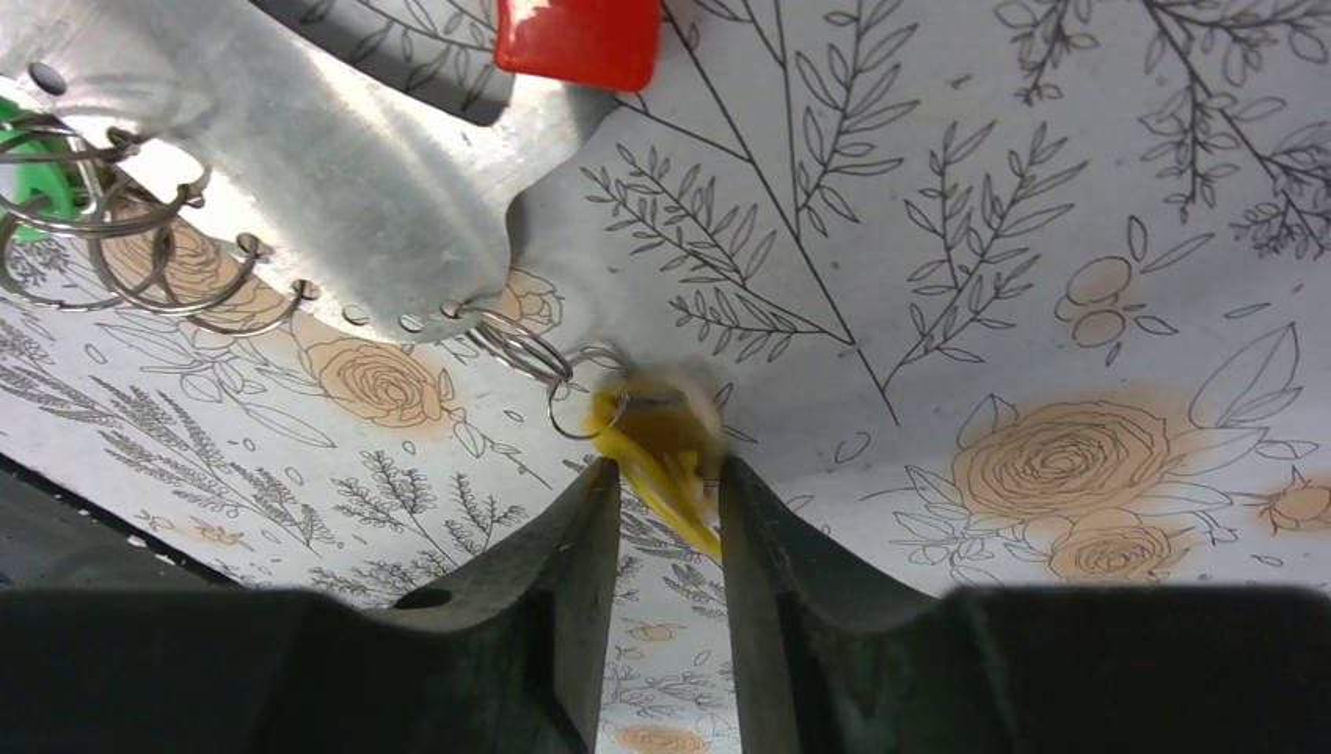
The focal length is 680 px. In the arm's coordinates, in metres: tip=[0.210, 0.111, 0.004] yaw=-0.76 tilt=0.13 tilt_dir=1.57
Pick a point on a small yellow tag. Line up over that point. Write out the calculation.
Small yellow tag: at (663, 446)
Going straight down, the gripper lands at: (668, 468)
Gap right in the picture ~ 0.000 m
Gap up in the picture ~ 0.012 m
Picture right, in the arm's axes = (cos(yaw), sin(yaw)) = (cos(-0.76), sin(-0.76)) = (0.725, -0.689)
Picture up, in the arm's axes = (-sin(yaw), cos(yaw)) = (0.689, 0.725)
Move = gap right * picture right + gap up * picture up = 0.000 * (0.725, -0.689) + 0.012 * (0.689, 0.725) = (0.008, 0.009) m
New position = tip + move = (0.210, 0.111) + (0.008, 0.009) = (0.218, 0.120) m
Length of the move = sqrt(0.008**2 + 0.009**2) = 0.012 m
Lined up before moving (within 0.02 m)? 0.012 < 0.02, so yes
